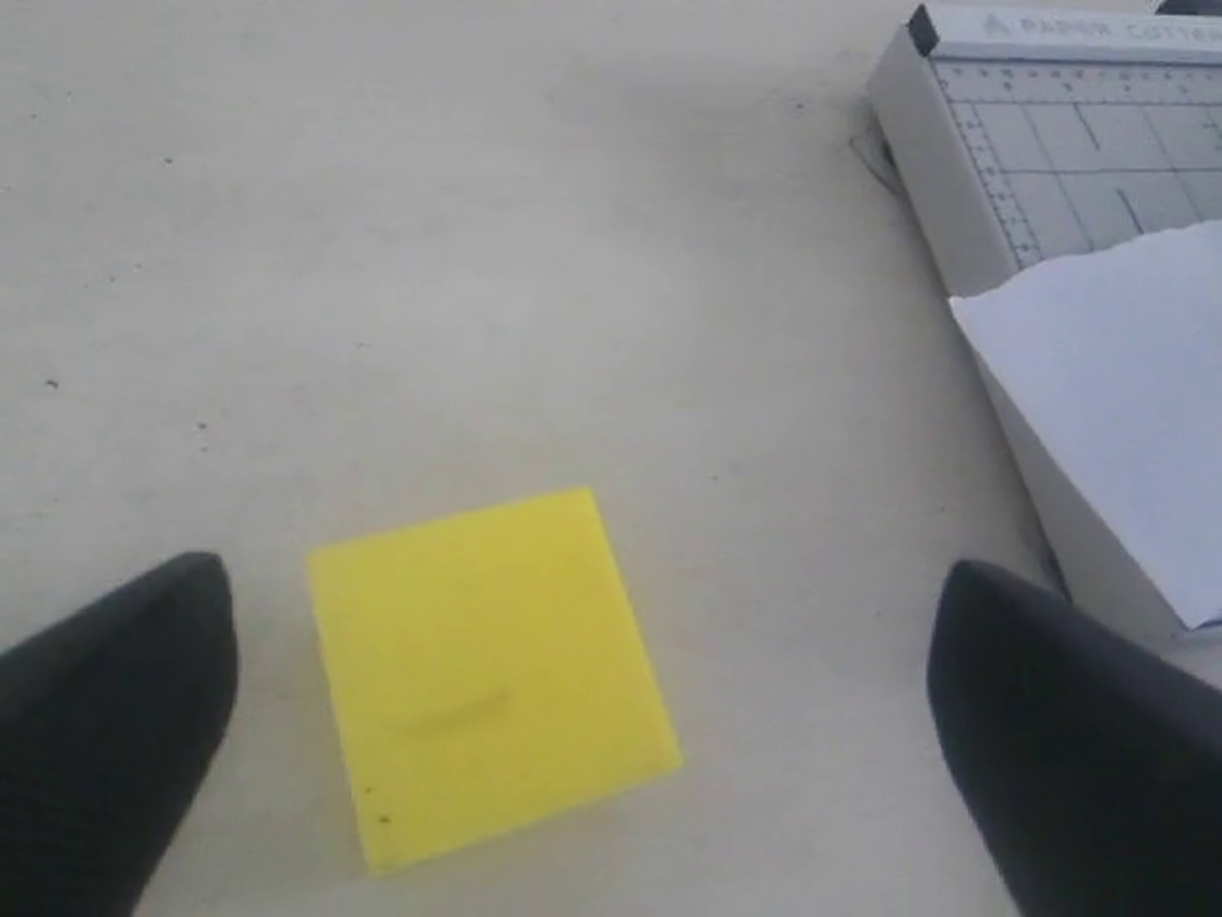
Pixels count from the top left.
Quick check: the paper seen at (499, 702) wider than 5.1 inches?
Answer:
No.
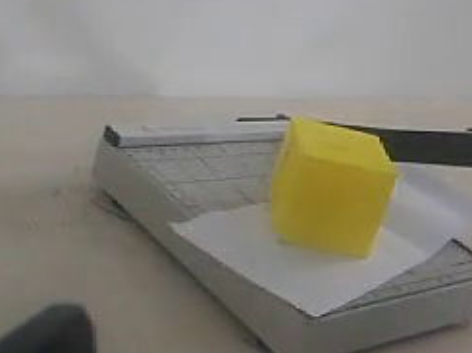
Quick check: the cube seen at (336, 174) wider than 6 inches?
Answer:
No.
